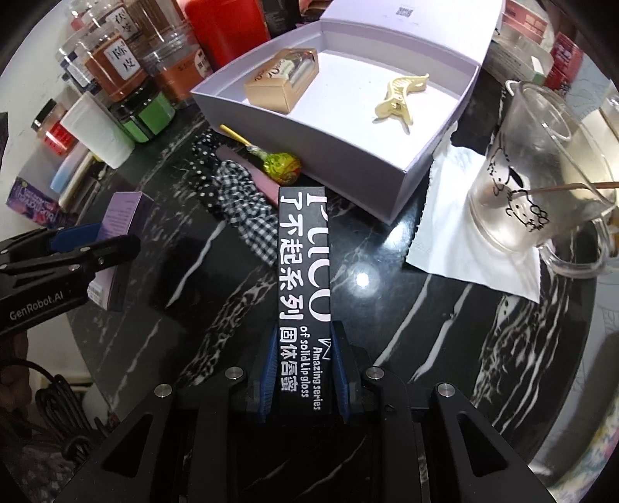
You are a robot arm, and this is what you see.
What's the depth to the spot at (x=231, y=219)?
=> 158 mm.
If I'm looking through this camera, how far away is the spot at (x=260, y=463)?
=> 127 mm.
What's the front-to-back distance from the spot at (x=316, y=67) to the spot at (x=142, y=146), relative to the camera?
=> 38 mm.
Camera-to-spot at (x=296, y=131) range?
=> 141 mm.
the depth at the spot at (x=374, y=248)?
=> 160 mm.
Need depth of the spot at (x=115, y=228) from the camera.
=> 135 mm.
